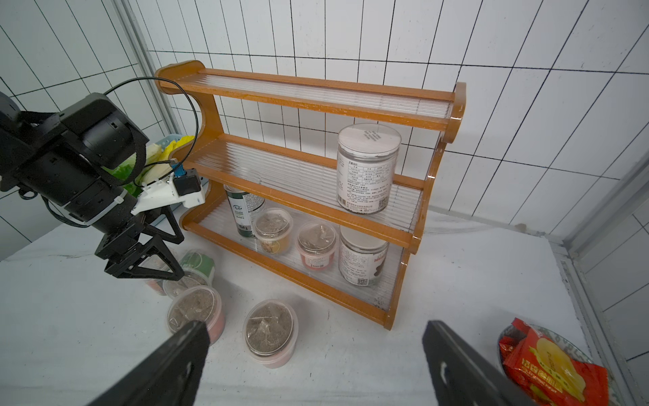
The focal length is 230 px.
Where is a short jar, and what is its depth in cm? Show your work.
Location: (368, 142)
Opposite edges: (337, 164), (394, 172)
Apparent size = sqrt((394 - 337)**2 + (172 - 164)**2) = 58 px
Real size ~ 7.7 cm
Distance = focal length * real size / apparent size = 230 * 7.7 / 58 = 30.5 cm
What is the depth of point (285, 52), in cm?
53.6
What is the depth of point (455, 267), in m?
0.453
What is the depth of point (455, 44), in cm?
40.7
